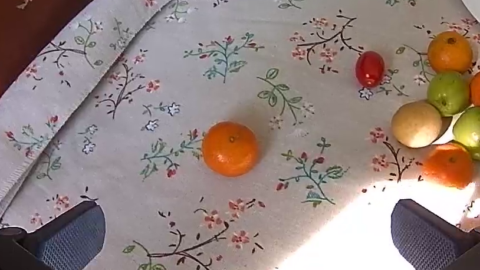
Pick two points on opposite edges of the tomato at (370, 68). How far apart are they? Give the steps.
Physical size ≈ 2.5 cm
Edges: (370, 50), (370, 87)
Size in the image = 87 - 50 = 37 px
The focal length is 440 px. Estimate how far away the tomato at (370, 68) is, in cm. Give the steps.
Distance = focal length * physical size / size in the image = 440 * 2.5 / 37 = 29.7 cm
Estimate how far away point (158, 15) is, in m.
0.367
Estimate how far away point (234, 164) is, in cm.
25.2
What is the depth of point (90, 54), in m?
0.310
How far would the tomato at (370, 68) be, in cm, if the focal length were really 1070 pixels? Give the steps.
Distance = focal length * physical size / size in the image = 1070 * 2.5 / 37 = 72.3 cm
